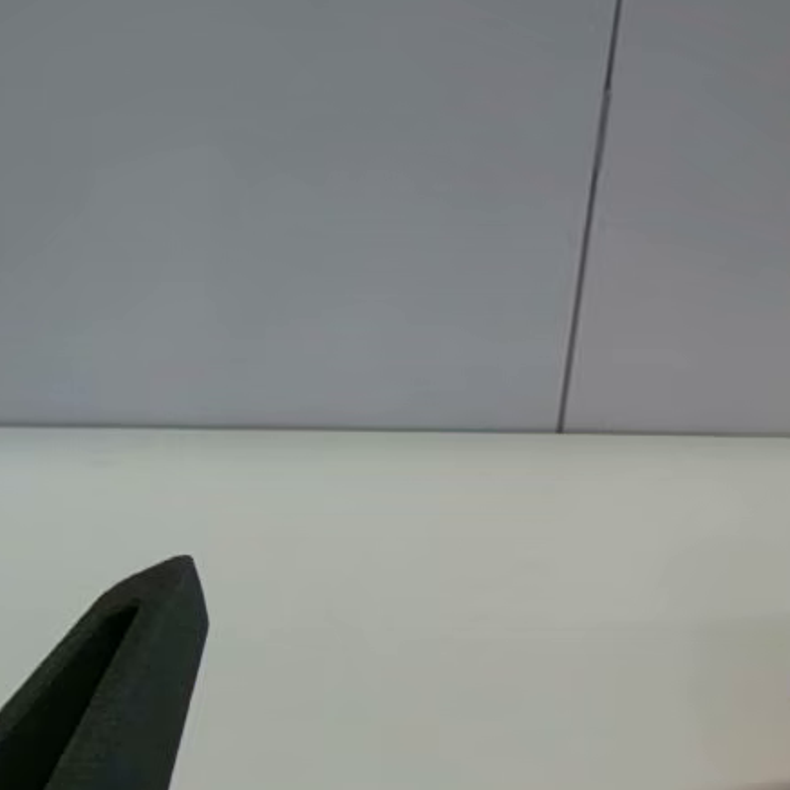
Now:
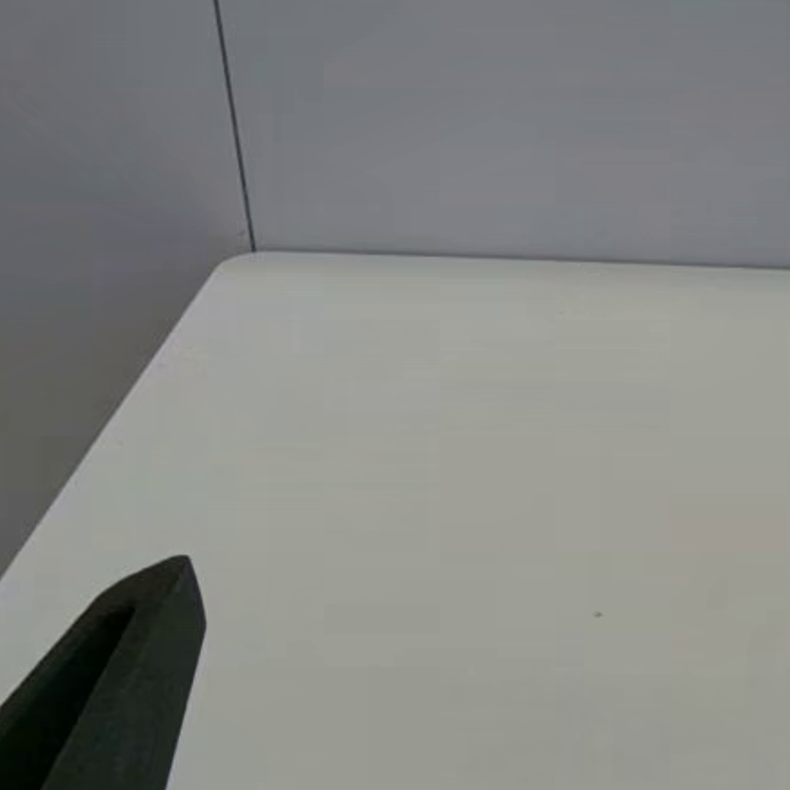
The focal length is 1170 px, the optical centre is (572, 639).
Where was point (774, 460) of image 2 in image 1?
[458, 646]
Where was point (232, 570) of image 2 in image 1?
out of view
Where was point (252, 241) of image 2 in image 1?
out of view
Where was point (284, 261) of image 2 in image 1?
out of view
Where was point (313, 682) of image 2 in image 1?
out of view
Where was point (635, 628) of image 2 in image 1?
out of view
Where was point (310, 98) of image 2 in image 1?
out of view
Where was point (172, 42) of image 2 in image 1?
out of view
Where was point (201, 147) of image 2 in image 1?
out of view
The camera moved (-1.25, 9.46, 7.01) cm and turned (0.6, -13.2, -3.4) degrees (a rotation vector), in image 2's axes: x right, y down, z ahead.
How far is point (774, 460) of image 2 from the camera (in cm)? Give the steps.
Match in image 1: (458, 646)
Lens distortion: small
Corrected for the turn = (458, 646) rotated by (-0.6, 13.2, 3.4) degrees = (728, 660)
Shift in y = 660 − 460 = 200 px
Pixels from centre = 660 − 639 = 21 px
Depth = (focal length × move down − pixels from centre × move ahead) / shift = (1170 × 9.46 − 21 × 7.01) / 200 = (11068.2 − 147.21) / 200 = 10920.99 / 200 = 54.6 cm
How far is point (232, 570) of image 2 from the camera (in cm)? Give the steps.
Match in image 1: out of view, so can't triangulate
Estimated depth ≈ 46.2 cm
